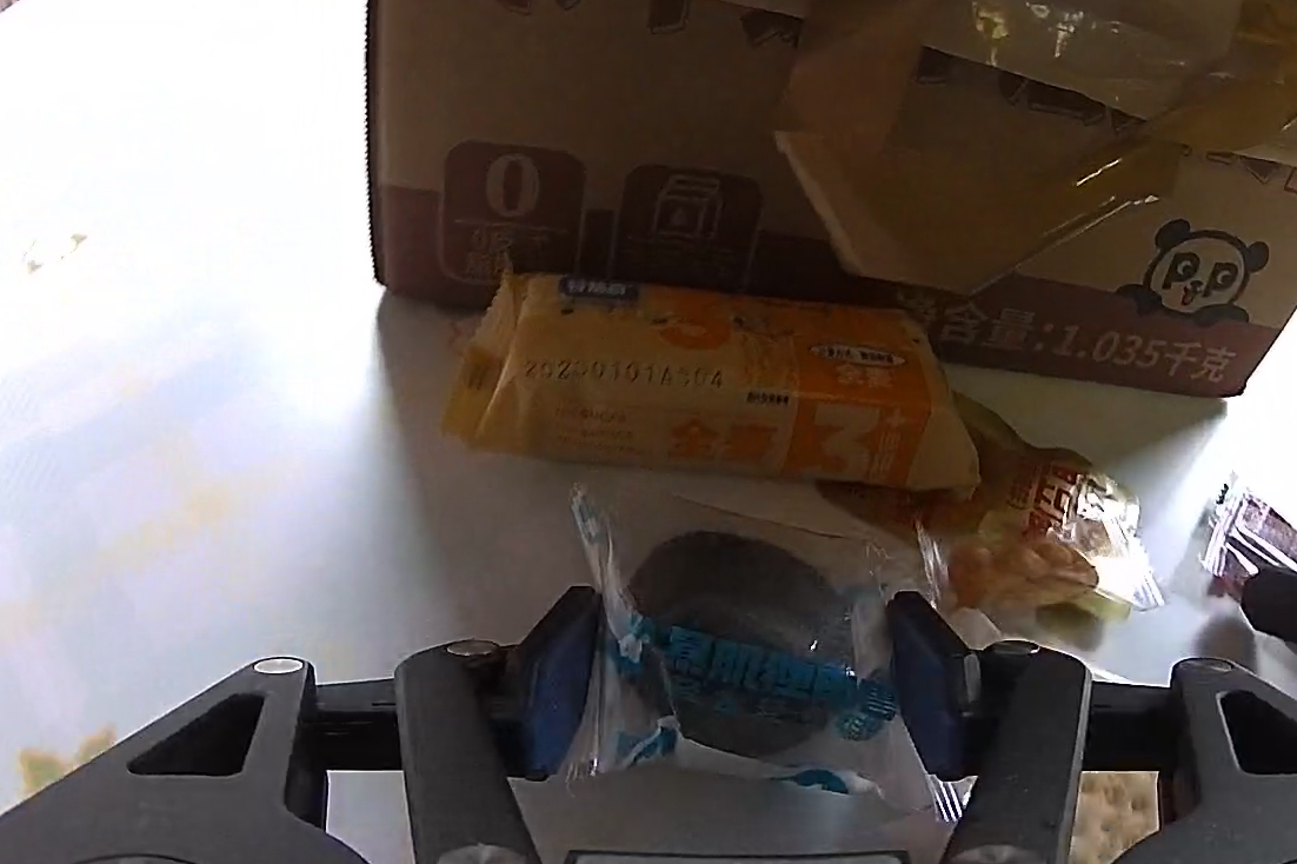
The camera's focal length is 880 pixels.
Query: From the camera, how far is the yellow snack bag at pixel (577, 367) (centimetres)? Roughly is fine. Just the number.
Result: 19
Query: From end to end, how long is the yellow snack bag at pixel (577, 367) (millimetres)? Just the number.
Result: 116
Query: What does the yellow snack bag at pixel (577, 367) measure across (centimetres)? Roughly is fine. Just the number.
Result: 4
